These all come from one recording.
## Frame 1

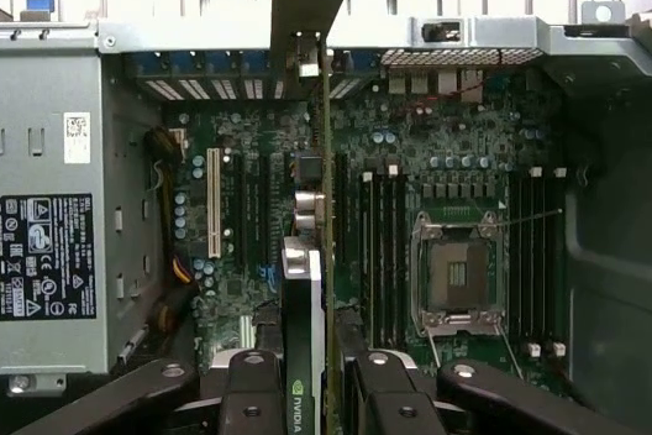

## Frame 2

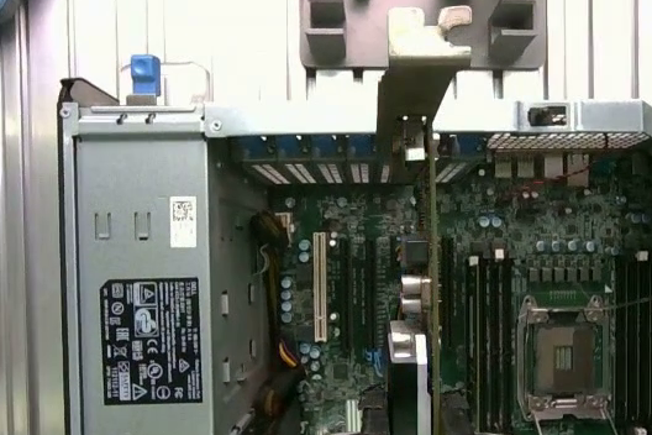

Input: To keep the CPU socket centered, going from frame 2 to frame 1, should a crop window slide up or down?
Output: up
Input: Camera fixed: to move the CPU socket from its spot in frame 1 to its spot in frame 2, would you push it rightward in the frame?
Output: yes
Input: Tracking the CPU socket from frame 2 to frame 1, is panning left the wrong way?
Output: no
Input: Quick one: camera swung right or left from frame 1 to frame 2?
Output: left
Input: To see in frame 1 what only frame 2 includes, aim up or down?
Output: up
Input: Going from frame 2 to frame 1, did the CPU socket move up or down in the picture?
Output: up
